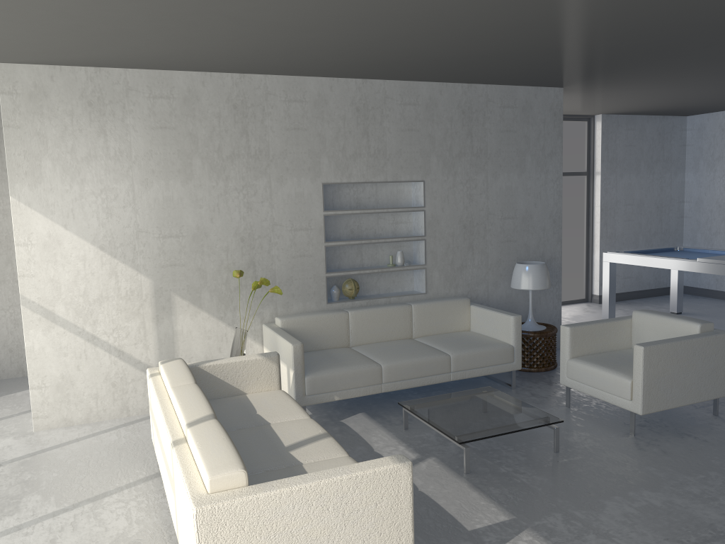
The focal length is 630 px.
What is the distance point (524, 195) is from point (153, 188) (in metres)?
3.27

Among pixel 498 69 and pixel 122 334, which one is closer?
pixel 122 334

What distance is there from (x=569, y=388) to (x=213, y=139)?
3.17 meters

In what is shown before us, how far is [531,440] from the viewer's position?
3957 mm

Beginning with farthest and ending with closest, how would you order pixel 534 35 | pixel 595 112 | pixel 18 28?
pixel 595 112 > pixel 534 35 > pixel 18 28

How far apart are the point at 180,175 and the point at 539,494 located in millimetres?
3218

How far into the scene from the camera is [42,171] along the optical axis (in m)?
4.25

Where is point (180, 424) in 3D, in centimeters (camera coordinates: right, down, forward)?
(-81, 68, 279)

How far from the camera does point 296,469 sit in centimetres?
278

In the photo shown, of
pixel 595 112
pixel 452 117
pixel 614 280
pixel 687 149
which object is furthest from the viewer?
pixel 687 149

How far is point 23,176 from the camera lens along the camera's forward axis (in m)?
4.21

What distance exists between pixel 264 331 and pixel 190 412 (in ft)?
7.01

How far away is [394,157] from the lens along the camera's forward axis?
5.27 metres

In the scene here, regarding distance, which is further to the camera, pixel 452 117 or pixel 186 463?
pixel 452 117

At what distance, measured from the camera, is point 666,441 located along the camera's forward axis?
12.7 ft

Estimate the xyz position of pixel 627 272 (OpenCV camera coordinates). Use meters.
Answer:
(3.64, 0.00, 8.62)

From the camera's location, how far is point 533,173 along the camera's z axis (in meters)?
5.84

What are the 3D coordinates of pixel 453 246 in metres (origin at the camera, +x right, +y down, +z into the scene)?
(0.81, -0.22, 5.58)

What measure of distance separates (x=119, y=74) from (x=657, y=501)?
4239 millimetres

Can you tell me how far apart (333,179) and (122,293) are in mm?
1836

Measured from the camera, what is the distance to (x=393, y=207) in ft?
17.4

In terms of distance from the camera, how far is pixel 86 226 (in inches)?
173

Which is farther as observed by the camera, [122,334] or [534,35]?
[122,334]
